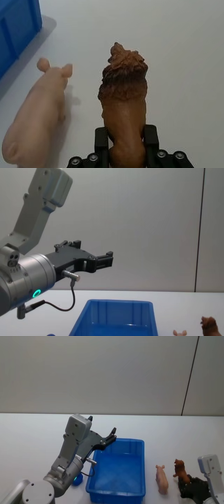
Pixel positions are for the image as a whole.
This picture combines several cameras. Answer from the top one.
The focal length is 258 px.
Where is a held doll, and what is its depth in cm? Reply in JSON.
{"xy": [125, 114], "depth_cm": 16.2}
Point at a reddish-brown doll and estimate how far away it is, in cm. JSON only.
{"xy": [123, 100], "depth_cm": 16.4}
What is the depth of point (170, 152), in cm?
21.8
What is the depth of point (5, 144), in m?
0.161
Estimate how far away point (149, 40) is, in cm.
31.1
